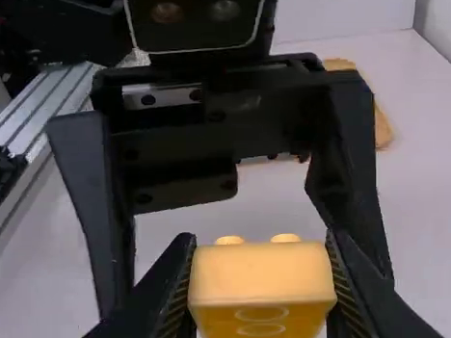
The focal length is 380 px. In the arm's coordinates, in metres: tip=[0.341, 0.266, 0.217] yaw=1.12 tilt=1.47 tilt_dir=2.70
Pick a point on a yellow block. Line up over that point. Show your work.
Yellow block: at (261, 292)
Where the gripper would land: (267, 252)
Gap right in the picture ≈ -0.001 m
Gap up in the picture ≈ -0.015 m
Picture right, in the arm's axes = (cos(yaw), sin(yaw)) = (cos(1.12), sin(1.12)) = (0.436, 0.900)
Picture up, in the arm's axes = (-sin(yaw), cos(yaw)) = (-0.900, 0.436)
Move = gap right × picture right + gap up × picture up = -0.001 × (0.436, 0.900) + (-0.015) × (-0.900, 0.436) = (0.013, -0.007) m
Goal = tip + move = (0.341, 0.266) + (0.013, -0.007) = (0.354, 0.259) m
Length of the move = √(0.013² + (-0.007)²) = 0.015 m
Lined up to begin with (within 0.02 m)? 0.015 < 0.02, so yes
